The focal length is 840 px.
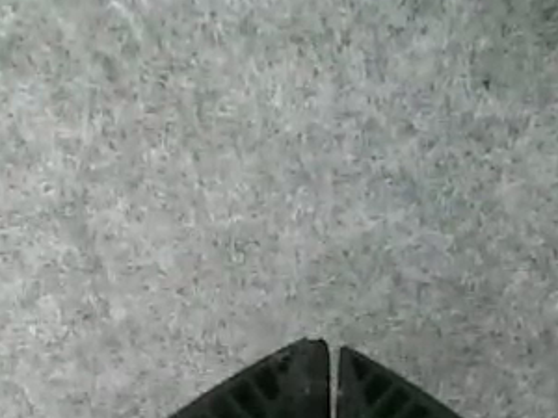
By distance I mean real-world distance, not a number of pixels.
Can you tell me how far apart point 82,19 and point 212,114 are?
35 millimetres

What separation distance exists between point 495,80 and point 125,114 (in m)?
0.086

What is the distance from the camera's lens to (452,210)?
0.648 ft

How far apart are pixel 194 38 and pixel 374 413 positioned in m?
0.107

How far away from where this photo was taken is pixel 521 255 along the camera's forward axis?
19.9 centimetres

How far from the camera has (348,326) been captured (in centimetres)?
21.1

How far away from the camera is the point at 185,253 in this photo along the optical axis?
21.0 cm

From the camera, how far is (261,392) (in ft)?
0.401

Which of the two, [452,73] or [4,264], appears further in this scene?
[4,264]

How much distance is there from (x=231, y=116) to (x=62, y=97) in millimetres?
39

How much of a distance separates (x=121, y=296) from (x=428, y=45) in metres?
0.098

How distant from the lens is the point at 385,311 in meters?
0.208

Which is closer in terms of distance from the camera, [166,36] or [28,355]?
[166,36]

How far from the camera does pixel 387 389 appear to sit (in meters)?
0.121

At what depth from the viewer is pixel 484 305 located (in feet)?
0.670

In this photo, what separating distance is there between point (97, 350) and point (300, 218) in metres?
0.064

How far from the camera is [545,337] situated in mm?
205

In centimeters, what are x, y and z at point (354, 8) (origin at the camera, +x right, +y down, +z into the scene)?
(1.7, -4.5, 18.6)

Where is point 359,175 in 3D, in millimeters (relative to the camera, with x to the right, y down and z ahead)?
(19, -8, 198)

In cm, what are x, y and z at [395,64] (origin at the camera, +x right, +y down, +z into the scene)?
(2.6, -3.3, 18.9)
